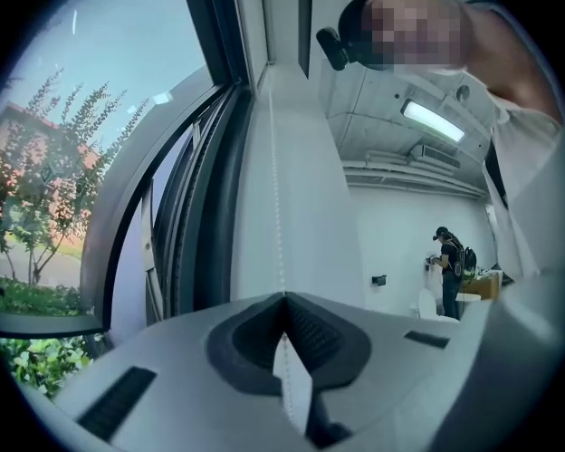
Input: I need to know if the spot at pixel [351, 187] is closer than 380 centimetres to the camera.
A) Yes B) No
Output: A) Yes
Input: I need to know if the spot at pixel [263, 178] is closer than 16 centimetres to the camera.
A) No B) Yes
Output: A) No
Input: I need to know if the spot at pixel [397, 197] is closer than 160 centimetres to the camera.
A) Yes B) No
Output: B) No
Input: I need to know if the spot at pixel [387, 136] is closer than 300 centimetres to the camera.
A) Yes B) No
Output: A) Yes
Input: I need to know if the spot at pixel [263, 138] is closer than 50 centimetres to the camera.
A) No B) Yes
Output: B) Yes
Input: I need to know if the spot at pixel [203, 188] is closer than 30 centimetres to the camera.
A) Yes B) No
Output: A) Yes
